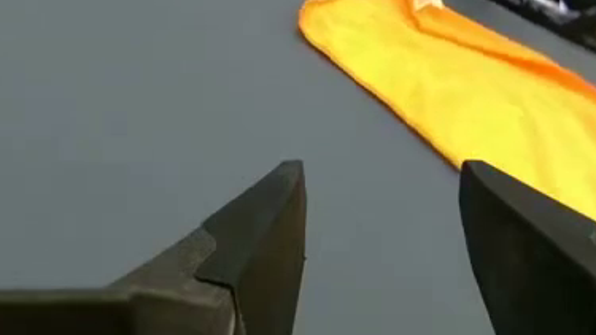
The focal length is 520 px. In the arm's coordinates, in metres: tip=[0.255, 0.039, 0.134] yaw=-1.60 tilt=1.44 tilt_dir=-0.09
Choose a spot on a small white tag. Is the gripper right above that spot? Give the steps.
Small white tag: at (428, 0)
Where the gripper would land: below the picture
Gap right in the picture ≈ 0.116 m
Gap up in the picture ≈ 0.424 m
Picture right, in the arm's axes = (cos(yaw), sin(yaw)) = (cos(-1.60), sin(-1.60)) = (-0.029, -1.000)
Picture up, in the arm's axes = (-sin(yaw), cos(yaw)) = (1.000, -0.029)
Move = gap right × picture right + gap up × picture up = 0.116 × (-0.029, -1.000) + 0.424 × (1.000, -0.029) = (0.421, -0.128) m
New position = tip + move = (0.255, 0.039) + (0.421, -0.128) = (0.676, -0.089) m
Distance to move = √(0.421² + (-0.128)²) = 0.440 m
Lined up (within 0.02 m)? 0.440 ≥ 0.02, so no
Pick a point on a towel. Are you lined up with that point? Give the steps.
Towel: at (520, 116)
Where the gripper would land: below the picture
Gap right in the picture ≈ 0.195 m
Gap up in the picture ≈ 0.286 m
Picture right, in the arm's axes = (cos(yaw), sin(yaw)) = (cos(-1.60), sin(-1.60)) = (-0.029, -1.000)
Picture up, in the arm's axes = (-sin(yaw), cos(yaw)) = (1.000, -0.029)
Move = gap right × picture right + gap up × picture up = 0.195 × (-0.029, -1.000) + 0.286 × (1.000, -0.029) = (0.280, -0.203) m
New position = tip + move = (0.255, 0.039) + (0.280, -0.203) = (0.535, -0.164) m
Distance to move = √(0.280² + (-0.203)²) = 0.346 m
Lined up (within 0.02 m)? 0.346 ≥ 0.02, so no
